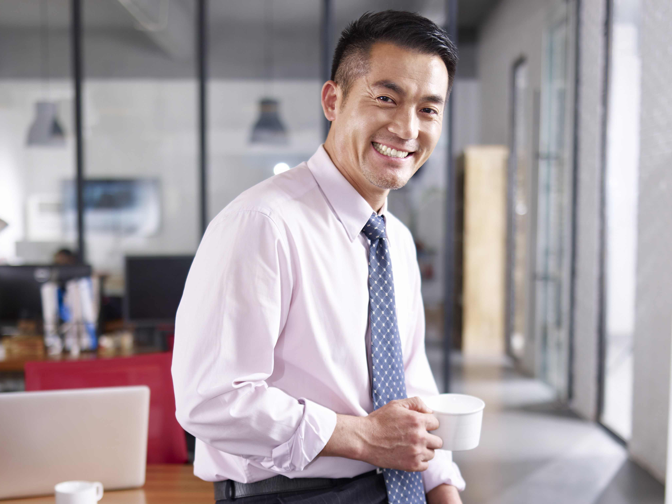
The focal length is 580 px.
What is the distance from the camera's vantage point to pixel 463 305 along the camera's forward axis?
260 inches

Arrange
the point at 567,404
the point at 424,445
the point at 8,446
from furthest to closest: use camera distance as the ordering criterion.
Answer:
the point at 567,404
the point at 8,446
the point at 424,445

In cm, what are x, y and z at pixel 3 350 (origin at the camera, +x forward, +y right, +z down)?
(357, -199, 59)

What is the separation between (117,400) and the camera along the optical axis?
1346 mm

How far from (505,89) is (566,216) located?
2.40m

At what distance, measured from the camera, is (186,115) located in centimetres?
506

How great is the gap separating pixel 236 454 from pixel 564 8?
4967 mm

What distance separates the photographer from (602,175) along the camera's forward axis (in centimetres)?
393

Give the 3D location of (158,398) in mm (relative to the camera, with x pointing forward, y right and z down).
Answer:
(1782, -536, 446)

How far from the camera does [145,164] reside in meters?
5.05

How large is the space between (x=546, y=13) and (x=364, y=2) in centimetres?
175

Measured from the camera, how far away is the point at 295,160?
5.13 metres

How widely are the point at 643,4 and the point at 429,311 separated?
10.4 feet

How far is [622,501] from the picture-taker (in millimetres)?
2880

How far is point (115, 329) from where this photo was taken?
4.05 meters

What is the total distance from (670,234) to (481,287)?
3558mm

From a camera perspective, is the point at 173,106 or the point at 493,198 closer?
the point at 173,106

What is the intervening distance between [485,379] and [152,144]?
369 cm

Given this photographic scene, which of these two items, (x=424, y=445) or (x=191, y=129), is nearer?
(x=424, y=445)

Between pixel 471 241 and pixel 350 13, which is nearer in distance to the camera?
pixel 350 13

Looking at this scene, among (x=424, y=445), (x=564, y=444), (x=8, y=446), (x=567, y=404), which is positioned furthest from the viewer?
(x=567, y=404)

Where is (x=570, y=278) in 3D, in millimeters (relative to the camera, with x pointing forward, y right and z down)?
(4527, 1875, 208)

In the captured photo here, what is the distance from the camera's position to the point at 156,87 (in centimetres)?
508
